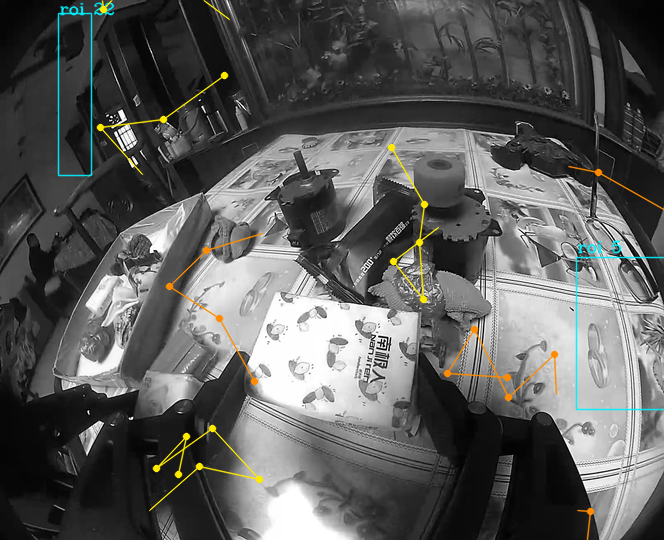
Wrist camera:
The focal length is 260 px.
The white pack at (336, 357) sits 10.3 centimetres from the camera.
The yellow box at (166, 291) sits 24.8 centimetres from the camera.
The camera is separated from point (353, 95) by 103.3 centimetres.
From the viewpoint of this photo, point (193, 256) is 32.0 centimetres away.
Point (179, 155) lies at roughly 157.3 centimetres from the camera.
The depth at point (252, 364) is 10.7 centimetres.
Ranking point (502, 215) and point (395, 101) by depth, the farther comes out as point (395, 101).
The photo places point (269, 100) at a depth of 122.1 centimetres.
